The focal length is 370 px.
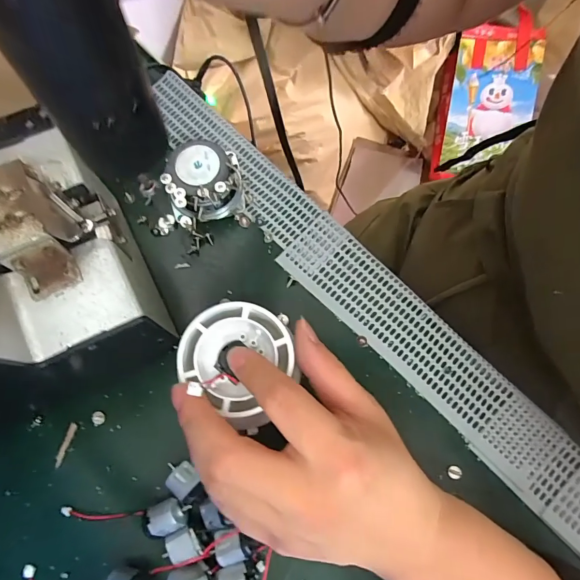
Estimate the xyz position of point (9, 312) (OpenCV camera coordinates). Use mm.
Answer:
(-135, 11, 179)

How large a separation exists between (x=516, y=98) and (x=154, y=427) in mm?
969

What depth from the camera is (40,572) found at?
212mm

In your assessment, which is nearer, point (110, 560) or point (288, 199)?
point (110, 560)

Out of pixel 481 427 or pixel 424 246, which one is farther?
pixel 424 246

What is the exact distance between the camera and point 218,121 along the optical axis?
1.014ft

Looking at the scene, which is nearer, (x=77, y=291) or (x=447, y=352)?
(x=77, y=291)

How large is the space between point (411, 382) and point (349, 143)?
32.84 inches

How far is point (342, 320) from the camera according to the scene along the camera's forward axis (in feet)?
0.873

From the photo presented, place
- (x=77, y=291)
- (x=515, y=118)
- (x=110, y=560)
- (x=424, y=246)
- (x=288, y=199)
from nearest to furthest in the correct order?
1. (x=77, y=291)
2. (x=110, y=560)
3. (x=288, y=199)
4. (x=424, y=246)
5. (x=515, y=118)

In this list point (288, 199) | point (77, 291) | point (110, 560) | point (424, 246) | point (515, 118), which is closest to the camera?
point (77, 291)

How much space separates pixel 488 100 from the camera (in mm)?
846

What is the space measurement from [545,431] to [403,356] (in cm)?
10.3

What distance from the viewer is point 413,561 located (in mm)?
162

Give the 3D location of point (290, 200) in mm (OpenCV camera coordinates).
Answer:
(1, -67, 290)

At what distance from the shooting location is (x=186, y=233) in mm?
283

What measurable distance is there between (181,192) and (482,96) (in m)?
0.840

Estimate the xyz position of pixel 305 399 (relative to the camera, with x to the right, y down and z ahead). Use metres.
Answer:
(0.006, 0.045, 0.148)

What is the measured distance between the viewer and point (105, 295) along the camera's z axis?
0.610ft

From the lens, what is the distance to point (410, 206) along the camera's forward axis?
16.51 inches

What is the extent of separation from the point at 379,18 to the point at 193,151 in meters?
0.139

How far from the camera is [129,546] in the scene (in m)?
0.221

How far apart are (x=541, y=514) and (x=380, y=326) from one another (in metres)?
0.156
